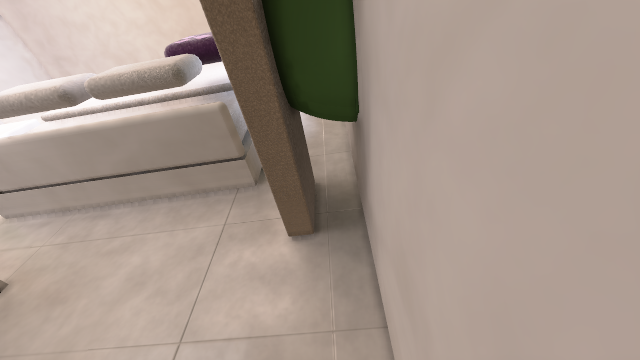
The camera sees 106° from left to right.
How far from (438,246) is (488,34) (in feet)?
0.673

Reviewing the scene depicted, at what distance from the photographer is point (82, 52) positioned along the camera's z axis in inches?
209.26

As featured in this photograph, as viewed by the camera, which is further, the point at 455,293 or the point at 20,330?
the point at 20,330

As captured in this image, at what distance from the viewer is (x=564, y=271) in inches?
4.43

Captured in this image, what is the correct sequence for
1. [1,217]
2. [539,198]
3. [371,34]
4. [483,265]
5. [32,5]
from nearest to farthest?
[539,198] < [483,265] < [371,34] < [1,217] < [32,5]

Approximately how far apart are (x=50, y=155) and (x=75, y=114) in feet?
2.500

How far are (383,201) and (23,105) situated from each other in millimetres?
2030

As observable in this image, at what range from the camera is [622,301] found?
0.090m

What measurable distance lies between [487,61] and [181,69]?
1.556 meters

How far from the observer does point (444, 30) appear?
19.4cm

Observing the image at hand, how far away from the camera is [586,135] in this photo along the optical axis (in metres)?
0.095

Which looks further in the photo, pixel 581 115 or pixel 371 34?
pixel 371 34

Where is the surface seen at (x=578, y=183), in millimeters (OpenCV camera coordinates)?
(106, 1, 100)

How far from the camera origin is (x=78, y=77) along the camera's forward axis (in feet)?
4.799

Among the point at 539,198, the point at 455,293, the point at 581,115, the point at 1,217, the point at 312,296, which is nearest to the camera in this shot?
the point at 581,115

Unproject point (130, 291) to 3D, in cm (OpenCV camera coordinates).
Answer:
(-90.6, 53.3, 116.7)

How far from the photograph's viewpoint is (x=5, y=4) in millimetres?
4774

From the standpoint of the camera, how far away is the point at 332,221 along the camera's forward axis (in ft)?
4.293

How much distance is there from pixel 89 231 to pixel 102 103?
1.112m

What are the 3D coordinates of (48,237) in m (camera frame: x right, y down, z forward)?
(-1.760, 0.373, 1.581)

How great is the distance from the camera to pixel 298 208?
1.137 m

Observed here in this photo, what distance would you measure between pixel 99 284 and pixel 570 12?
5.766 feet

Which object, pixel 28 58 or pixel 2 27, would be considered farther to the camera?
pixel 28 58
